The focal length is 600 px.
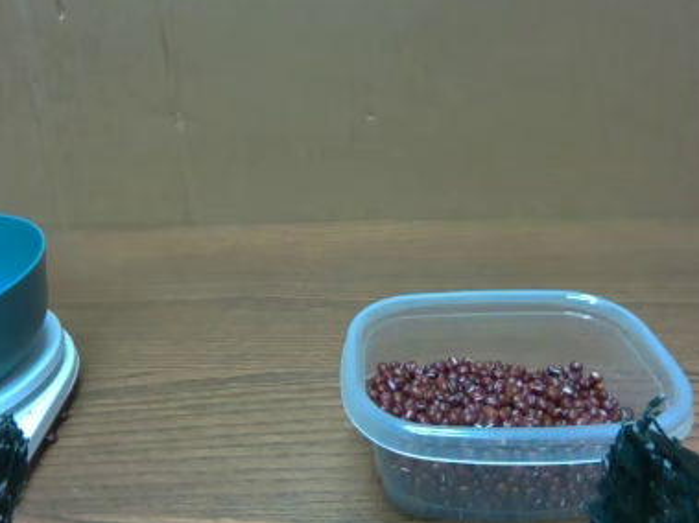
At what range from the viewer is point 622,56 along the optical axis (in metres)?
0.56

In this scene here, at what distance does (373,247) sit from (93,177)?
1.003ft

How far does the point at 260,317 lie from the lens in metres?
0.47

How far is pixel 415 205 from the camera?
62.6 cm

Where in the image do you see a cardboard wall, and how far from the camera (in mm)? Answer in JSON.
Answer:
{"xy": [325, 56], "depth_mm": 556}

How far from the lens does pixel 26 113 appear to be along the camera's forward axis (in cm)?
58.5

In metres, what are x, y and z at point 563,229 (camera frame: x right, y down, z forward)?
(0.211, -0.032, 0.602)

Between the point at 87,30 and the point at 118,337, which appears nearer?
the point at 118,337

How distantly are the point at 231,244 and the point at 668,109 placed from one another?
1.447 feet

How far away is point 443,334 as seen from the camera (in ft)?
1.16

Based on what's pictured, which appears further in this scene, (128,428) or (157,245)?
(157,245)

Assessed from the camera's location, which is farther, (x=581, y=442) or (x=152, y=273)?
(x=152, y=273)

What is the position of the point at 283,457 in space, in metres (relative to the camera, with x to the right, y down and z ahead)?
(-0.038, 0.111, 0.344)

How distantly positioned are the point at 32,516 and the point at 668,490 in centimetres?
32.5

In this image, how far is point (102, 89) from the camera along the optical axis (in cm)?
57.3

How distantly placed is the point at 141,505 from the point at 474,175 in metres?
0.43

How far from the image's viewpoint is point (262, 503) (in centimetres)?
31.6

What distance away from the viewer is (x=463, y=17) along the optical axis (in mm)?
540
